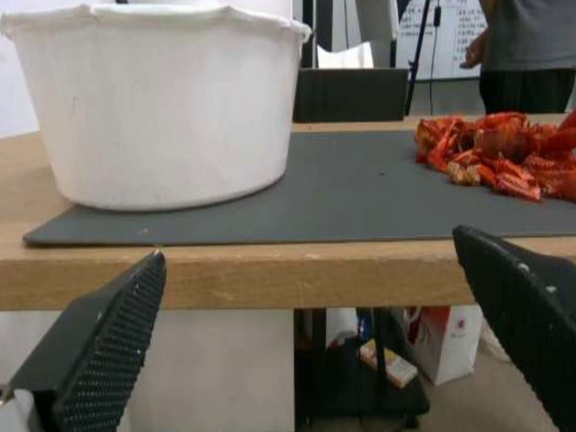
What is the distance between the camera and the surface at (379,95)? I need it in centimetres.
68.0 centimetres
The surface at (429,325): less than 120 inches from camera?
yes
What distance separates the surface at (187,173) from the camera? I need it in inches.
8.3 inches
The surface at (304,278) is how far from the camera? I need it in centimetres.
17.2 centimetres
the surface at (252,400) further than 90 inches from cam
no
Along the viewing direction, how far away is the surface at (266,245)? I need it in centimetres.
18.1 centimetres
